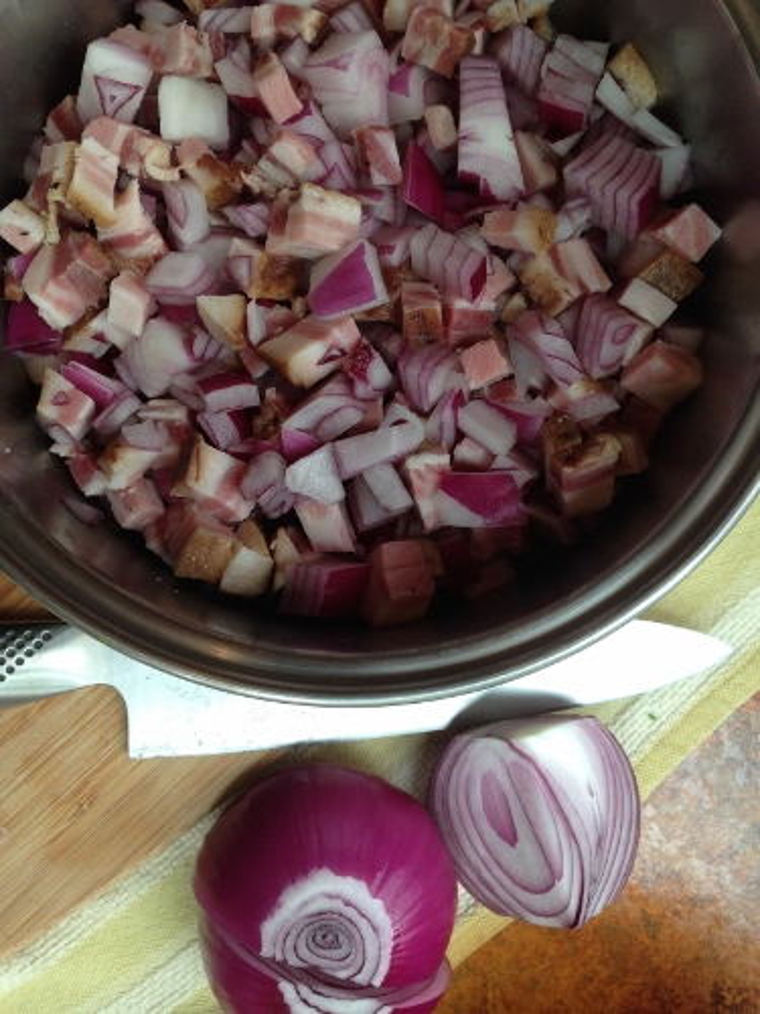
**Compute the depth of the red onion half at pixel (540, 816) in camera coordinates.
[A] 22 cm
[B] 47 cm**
[B]

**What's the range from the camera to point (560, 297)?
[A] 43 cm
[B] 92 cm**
[A]

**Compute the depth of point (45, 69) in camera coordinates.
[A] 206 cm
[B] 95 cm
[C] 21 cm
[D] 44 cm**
[D]

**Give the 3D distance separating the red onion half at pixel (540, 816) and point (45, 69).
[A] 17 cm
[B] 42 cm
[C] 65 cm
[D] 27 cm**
[D]

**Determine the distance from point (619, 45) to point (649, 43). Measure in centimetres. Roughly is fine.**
1 cm.

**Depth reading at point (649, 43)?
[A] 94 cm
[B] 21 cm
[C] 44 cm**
[C]

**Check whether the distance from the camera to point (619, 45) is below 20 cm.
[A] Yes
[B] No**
[B]

